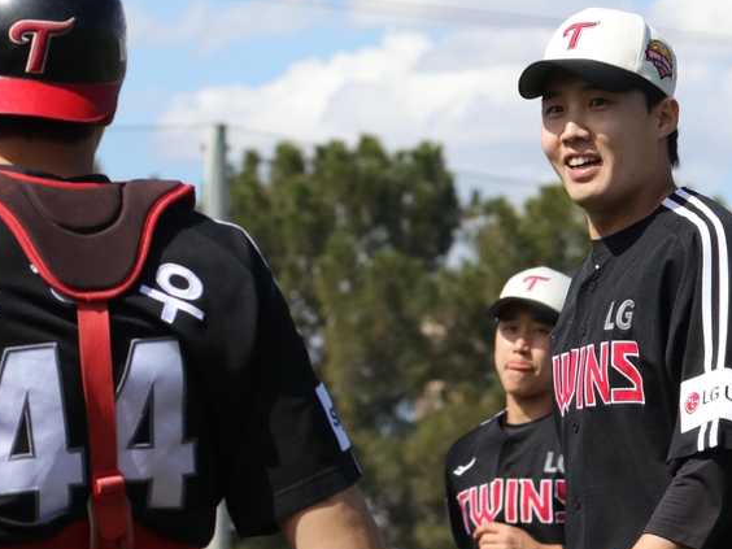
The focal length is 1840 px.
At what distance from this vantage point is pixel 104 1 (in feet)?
9.62

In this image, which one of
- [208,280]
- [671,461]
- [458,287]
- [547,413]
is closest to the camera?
[208,280]

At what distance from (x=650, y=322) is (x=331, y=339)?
79.5 feet

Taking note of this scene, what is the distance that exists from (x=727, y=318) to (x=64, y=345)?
1646 millimetres

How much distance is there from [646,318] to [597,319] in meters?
0.19

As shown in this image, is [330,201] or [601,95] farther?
[330,201]

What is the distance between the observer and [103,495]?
2.66 meters

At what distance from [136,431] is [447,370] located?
2548cm

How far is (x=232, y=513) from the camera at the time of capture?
2.86 meters

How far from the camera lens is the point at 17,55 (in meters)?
2.85

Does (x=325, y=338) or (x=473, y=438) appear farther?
(x=325, y=338)

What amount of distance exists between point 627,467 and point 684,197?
658 mm

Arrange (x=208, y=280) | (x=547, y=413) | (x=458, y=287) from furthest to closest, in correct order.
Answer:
(x=458, y=287), (x=547, y=413), (x=208, y=280)

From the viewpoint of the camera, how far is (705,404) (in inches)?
148

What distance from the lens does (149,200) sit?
2.82m

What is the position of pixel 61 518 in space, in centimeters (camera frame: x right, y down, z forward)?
(-43, 35, 268)

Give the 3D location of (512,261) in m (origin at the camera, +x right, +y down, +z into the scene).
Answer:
(2.23, -0.20, 28.16)

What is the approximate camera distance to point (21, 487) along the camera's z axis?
8.73 feet

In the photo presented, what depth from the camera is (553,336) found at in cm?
452

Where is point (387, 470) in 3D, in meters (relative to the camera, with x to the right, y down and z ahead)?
(0.32, 2.87, 27.09)

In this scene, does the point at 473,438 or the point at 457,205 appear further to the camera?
the point at 457,205

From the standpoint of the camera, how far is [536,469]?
263 inches

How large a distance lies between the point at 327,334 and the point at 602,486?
24276mm
